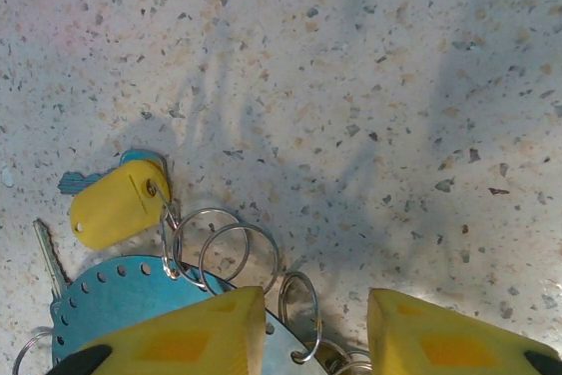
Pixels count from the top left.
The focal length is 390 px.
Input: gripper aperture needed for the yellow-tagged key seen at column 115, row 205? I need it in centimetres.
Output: I'd put it at 2.2 cm.
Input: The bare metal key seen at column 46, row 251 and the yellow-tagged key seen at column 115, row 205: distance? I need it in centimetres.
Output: My estimate is 5.3 cm.
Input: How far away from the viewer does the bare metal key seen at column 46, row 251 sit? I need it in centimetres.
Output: Depth: 15.6 cm.
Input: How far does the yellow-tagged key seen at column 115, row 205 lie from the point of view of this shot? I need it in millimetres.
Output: Close to 130 mm.
